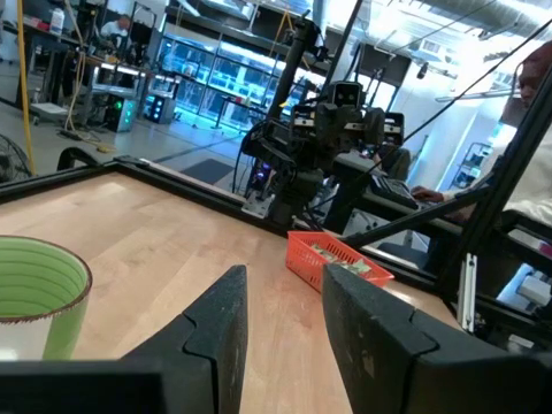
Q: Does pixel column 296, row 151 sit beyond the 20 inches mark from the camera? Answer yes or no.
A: Yes.
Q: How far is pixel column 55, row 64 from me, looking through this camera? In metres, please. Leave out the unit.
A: 3.974
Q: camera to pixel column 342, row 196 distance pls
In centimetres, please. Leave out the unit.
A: 136.8
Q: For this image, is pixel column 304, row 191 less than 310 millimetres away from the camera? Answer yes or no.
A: No.
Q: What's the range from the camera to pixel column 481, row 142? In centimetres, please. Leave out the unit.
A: 444.1
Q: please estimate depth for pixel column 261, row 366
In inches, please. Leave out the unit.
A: 14.7
